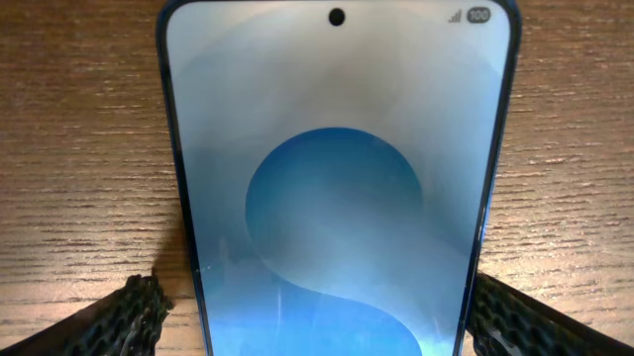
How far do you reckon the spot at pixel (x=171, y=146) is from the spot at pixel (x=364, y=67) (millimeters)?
Taking depth into account, the spot at pixel (x=171, y=146) and the spot at pixel (x=364, y=67) are 50 mm apart.
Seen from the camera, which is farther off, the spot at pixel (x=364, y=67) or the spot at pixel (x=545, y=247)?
Checking the spot at pixel (x=364, y=67) against the spot at pixel (x=545, y=247), the farther from the camera turns out to be the spot at pixel (x=545, y=247).
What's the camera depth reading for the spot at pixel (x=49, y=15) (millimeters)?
Seen from the camera, the spot at pixel (x=49, y=15) lies at a depth of 74 mm.
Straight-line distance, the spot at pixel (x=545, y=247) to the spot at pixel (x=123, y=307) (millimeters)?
The estimated distance from the spot at pixel (x=123, y=307) to the spot at pixel (x=545, y=247) is 116 mm.
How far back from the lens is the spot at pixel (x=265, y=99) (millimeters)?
The spot at pixel (x=265, y=99) sits 73 mm from the camera.
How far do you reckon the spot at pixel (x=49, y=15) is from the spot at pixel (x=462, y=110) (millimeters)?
Going straight from the spot at pixel (x=49, y=15) to the spot at pixel (x=462, y=110) covers 98 mm.
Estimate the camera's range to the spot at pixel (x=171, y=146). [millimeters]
Seen from the camera, the spot at pixel (x=171, y=146) lies at a depth of 80 mm.
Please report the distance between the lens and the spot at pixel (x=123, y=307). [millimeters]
From the viewpoint of this photo, the spot at pixel (x=123, y=307) is 77 mm away.
